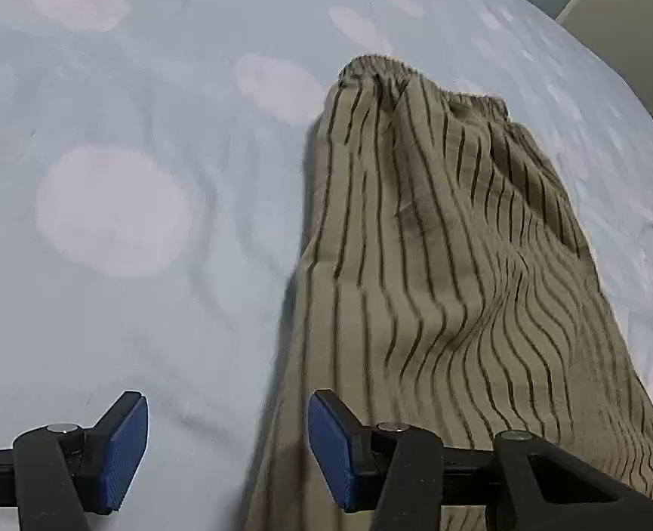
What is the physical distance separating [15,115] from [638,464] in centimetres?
38.4

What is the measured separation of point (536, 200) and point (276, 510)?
28.2cm

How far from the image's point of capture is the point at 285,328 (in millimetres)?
240

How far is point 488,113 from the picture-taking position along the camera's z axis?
38.7 centimetres

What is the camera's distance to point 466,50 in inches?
25.02

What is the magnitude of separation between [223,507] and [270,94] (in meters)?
0.255

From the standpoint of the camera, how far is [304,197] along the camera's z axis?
300 mm

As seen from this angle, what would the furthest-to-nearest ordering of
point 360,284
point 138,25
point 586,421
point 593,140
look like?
1. point 593,140
2. point 138,25
3. point 586,421
4. point 360,284

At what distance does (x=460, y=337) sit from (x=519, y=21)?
0.954 meters

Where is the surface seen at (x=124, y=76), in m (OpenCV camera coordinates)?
(-0.109, -0.106, 0.286)

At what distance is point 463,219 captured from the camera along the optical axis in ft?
0.885

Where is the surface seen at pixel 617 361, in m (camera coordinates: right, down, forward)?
(0.188, 0.059, 0.322)

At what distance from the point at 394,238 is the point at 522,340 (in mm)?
82

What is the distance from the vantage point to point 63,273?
19.8 cm

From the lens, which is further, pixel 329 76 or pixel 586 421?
pixel 329 76

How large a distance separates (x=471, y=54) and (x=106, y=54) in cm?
47.7

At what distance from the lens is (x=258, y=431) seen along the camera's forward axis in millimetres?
204

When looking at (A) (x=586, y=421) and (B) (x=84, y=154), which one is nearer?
(B) (x=84, y=154)

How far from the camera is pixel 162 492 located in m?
0.171

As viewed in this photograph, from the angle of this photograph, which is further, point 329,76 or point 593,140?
point 593,140

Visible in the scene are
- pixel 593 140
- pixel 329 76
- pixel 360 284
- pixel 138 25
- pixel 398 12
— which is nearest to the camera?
pixel 360 284

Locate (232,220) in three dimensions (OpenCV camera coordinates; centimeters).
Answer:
(-4.4, -2.1, 26.1)

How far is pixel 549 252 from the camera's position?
13.25 inches
